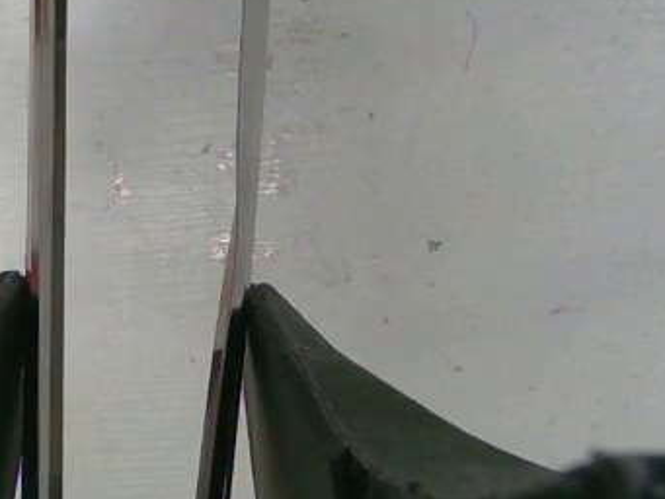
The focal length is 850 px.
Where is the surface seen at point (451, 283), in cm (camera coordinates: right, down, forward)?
(4.0, 1.1, 31.0)

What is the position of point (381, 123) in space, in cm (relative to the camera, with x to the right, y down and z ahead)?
(1.5, -4.1, 28.3)

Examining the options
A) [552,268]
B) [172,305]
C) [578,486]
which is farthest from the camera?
[552,268]

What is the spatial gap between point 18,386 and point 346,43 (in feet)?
0.579

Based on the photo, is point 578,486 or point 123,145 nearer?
point 578,486

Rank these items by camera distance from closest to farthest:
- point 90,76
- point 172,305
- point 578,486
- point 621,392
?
point 578,486, point 90,76, point 172,305, point 621,392

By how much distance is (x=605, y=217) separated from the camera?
0.311m

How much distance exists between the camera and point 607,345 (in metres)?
0.331

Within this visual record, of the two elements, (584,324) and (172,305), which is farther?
(584,324)

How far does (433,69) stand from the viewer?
27.9 cm

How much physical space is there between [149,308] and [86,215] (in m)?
0.041

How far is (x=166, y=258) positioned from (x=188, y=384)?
5.0 centimetres

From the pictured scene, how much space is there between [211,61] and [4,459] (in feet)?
0.568

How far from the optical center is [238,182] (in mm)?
277

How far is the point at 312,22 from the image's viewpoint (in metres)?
0.266

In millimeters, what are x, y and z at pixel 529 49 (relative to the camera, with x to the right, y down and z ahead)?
(61, -64, 283)

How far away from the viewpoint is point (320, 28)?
10.52 inches

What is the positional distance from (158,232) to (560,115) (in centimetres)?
13.8

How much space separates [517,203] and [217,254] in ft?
0.339

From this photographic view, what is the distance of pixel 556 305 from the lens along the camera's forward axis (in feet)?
1.052

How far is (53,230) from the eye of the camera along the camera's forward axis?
0.899 ft

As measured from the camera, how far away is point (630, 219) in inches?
12.32
